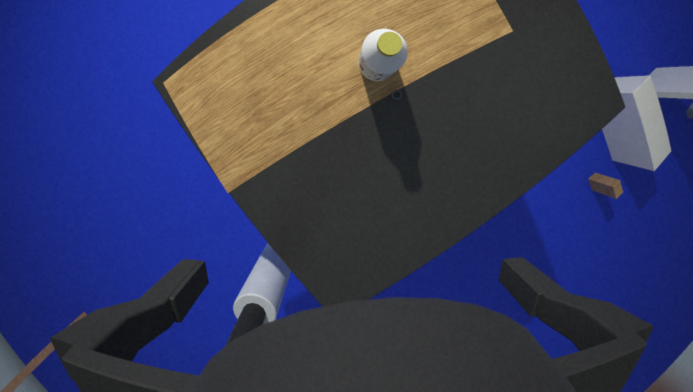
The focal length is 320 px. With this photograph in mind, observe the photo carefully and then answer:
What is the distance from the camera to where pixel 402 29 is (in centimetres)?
48.6

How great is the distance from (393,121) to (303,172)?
17.6 centimetres

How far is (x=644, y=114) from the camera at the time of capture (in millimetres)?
1067

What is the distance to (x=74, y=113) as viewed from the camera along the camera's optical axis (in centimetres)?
138.2

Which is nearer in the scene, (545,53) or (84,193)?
(545,53)

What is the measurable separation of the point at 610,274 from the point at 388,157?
222.0 centimetres

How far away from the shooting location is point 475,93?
0.51 meters

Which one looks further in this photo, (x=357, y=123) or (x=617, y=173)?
(x=617, y=173)

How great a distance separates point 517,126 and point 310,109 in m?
0.38

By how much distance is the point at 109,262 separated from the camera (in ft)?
5.29

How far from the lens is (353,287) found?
600mm

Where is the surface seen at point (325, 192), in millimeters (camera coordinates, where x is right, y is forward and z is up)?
(-36, 554, 6)

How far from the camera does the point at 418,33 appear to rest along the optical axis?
1.600ft

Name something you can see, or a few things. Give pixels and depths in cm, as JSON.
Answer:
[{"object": "nut", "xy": [400, 95], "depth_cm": 50.6}, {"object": "bottle", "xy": [382, 55], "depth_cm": 37.5}]

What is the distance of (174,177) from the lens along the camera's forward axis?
4.888 feet

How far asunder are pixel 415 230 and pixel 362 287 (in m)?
0.15

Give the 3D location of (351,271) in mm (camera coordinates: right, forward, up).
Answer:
(10, 591, -142)
